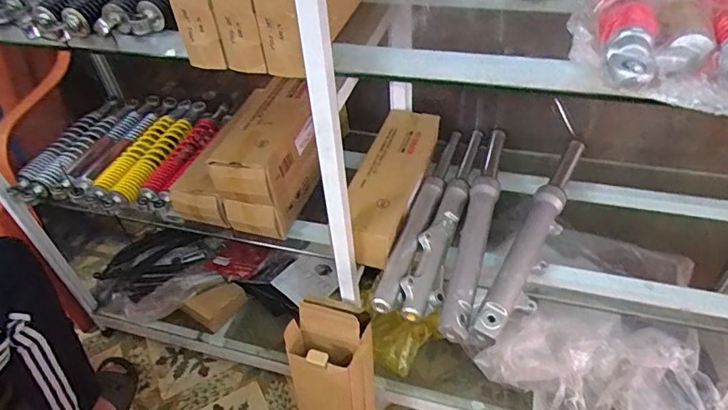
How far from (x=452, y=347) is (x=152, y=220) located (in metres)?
0.739

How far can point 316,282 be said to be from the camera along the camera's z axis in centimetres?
122.2

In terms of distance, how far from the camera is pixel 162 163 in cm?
103.7

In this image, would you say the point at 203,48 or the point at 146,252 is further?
the point at 146,252

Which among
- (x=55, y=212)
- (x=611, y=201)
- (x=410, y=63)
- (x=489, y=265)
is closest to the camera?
(x=410, y=63)

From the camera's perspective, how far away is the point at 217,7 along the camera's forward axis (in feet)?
1.809

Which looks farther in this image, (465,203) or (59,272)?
(59,272)

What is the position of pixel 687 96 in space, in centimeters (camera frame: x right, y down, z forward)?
(31.7, -10.7, 48.8)

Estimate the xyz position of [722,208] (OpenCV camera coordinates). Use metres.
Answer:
(0.629, 0.005, 0.873)

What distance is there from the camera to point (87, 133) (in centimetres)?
110.5

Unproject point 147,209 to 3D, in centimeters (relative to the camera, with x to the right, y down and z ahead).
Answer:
(-41.7, 0.8, 95.9)

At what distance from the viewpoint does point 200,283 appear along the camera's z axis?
3.939 feet

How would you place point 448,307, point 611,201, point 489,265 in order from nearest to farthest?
point 448,307 → point 489,265 → point 611,201

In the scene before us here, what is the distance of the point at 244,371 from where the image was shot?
1.224 metres

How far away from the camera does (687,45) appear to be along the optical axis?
1.652 feet

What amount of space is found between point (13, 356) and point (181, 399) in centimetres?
41.8

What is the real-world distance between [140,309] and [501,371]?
0.865 m

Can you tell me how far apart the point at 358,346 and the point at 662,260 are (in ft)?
1.991

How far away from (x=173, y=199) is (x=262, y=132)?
218mm

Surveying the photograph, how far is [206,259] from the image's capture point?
1239mm

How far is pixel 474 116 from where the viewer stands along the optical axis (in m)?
1.043

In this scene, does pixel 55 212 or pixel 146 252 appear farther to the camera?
pixel 55 212

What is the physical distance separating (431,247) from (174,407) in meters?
0.784
